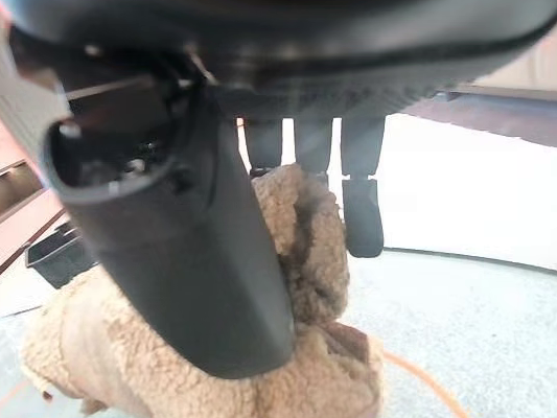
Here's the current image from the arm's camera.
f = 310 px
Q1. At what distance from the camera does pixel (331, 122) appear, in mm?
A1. 111 mm

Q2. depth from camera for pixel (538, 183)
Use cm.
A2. 67.9 cm

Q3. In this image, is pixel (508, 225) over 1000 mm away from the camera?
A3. No

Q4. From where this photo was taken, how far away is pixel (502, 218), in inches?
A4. 25.4 in

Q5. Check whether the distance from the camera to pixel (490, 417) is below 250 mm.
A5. No

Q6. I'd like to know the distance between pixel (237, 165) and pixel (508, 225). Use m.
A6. 0.730 m

